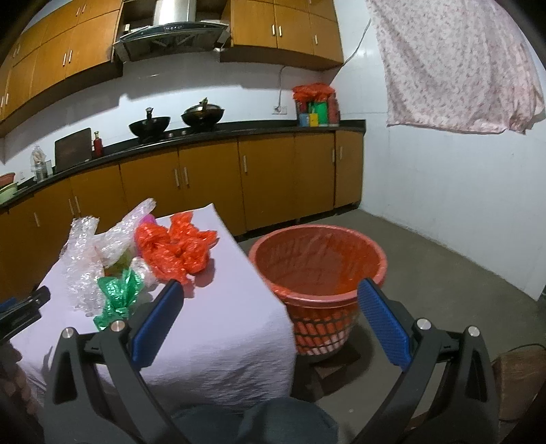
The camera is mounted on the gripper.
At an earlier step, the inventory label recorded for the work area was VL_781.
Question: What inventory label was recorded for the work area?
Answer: VL_781

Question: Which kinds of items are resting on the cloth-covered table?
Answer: Several bunched plastic bags in white, green and red rest on the table.

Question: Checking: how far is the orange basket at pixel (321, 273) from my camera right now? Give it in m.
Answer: 0.55

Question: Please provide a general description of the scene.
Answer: The scene shows a kitchen with cabinets along the back wall, a range hood above the counter and a covered table on the left. A large round basket stands on the floor near the middle, and a patterned cloth hangs at the upper right. Dark gripper parts with blue pads are visible in the foreground.

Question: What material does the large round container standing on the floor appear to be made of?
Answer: It appears to be made of plastic.

